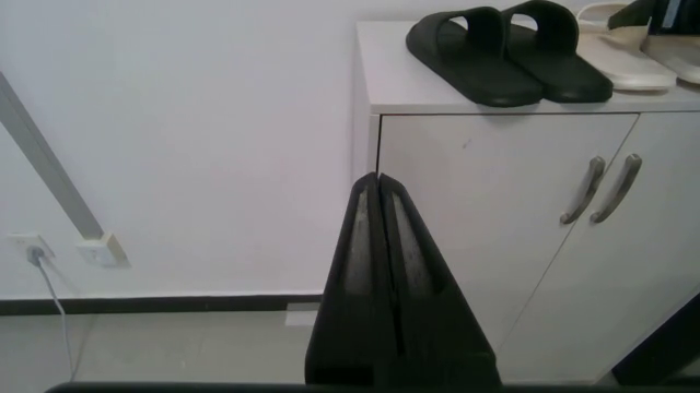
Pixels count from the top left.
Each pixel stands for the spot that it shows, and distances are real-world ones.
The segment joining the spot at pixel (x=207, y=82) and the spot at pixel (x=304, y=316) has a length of 22 inches.
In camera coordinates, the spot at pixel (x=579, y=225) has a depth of 15 inches.
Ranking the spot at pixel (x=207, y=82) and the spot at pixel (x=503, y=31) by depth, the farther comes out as the spot at pixel (x=207, y=82).
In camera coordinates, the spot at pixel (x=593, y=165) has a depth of 12 inches.
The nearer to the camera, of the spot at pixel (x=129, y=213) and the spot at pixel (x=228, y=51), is the spot at pixel (x=228, y=51).
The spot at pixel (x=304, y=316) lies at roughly 33 inches from the camera.
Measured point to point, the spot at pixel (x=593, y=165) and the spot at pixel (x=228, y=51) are 17 inches apart.
